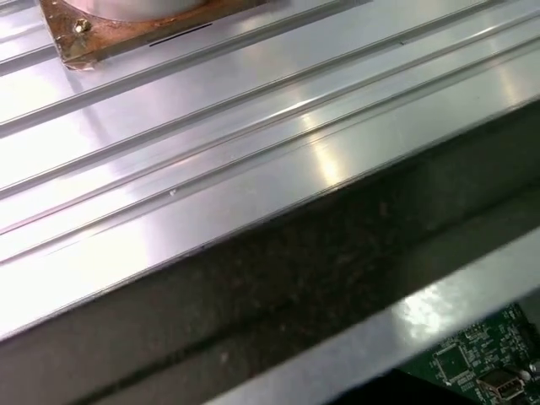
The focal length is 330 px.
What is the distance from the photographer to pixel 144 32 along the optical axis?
210mm

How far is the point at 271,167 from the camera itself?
0.702 ft

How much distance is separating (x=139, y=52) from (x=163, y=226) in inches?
4.54

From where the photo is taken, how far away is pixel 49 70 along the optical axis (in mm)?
210

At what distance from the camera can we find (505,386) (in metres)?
0.169

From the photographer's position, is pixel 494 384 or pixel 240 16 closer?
pixel 494 384

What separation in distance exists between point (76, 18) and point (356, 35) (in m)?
0.184

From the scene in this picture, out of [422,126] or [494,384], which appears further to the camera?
[422,126]

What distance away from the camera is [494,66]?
0.240 meters

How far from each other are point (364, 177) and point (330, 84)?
0.222ft

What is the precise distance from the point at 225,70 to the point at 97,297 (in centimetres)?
16.2

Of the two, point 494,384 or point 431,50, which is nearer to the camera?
point 494,384

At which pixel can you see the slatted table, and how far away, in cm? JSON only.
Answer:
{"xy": [212, 126], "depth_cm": 21.4}

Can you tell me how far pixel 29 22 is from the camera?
0.703 ft

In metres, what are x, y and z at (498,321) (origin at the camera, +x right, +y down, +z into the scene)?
(0.127, 0.064, 0.184)

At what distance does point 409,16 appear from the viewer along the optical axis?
0.784ft

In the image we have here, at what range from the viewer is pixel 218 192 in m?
0.209

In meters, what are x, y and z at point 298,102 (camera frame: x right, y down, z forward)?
(0.019, -0.069, 0.222)
